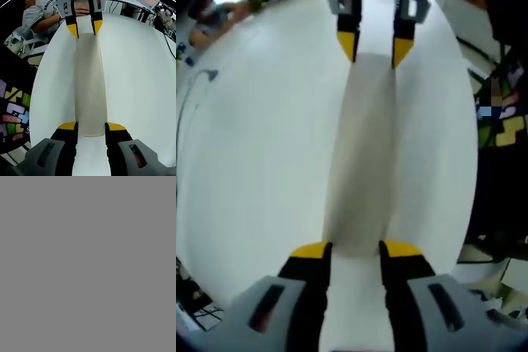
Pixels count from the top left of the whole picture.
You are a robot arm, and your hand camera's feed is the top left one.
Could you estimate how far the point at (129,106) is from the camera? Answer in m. Estimated at 0.148 m.
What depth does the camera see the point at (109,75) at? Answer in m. 0.167 m.
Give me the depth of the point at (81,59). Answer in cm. The point at (81,59) sits about 15.2 cm away.
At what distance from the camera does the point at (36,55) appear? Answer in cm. 32.0 cm from the camera.
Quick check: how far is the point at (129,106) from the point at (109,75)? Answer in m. approx 0.084 m
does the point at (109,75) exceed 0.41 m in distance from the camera no
